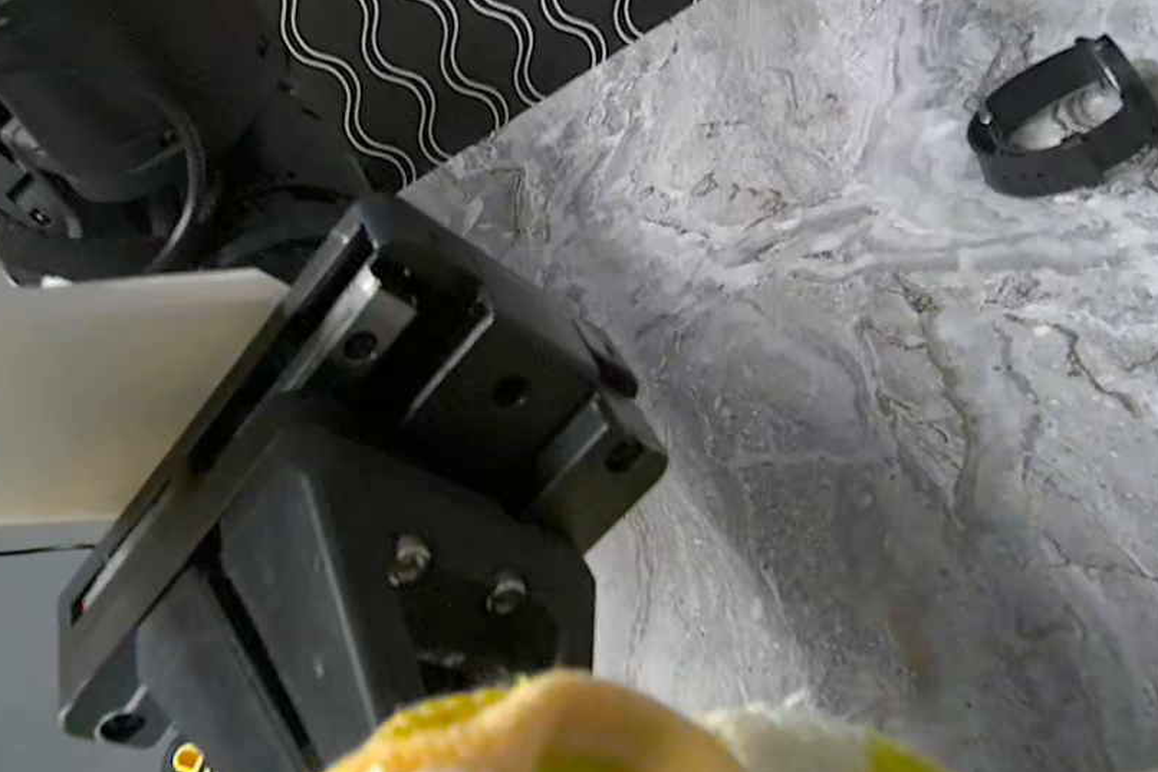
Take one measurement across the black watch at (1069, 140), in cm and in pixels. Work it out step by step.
Physical size ≈ 5.5 cm
Edge pixels: (1027, 68), (1095, 183)
Size in the image = √((1095 − 1027)² + (183 − 68)²) = 134 px
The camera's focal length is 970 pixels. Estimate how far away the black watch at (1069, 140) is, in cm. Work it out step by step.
Distance = focal length × physical size ÷ size in the image = 970 × 5.5 ÷ 134 = 39.8 cm
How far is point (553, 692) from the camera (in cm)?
8.1
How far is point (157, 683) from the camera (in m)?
0.148
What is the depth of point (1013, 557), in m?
0.301
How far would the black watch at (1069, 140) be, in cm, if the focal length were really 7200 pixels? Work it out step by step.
Distance = focal length × physical size ÷ size in the image = 7200 × 5.5 ÷ 134 = 295.5 cm
